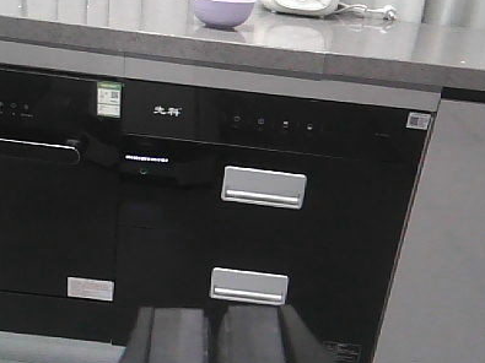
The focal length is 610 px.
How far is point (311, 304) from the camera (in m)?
1.31
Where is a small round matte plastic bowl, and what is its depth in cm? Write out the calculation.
Position in the image: (221, 10)
Endpoints: (193, 7), (249, 13)
Span in pixels = sqrt((249 - 193)^2 + (13 - 7)^2) = 56 px
Real span ≈ 11.1 cm
Distance from the camera = focal length * real span / span in pixels = 610 * 11.1 / 56 = 120.9 cm
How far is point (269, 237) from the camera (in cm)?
125.5
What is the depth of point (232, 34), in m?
1.16
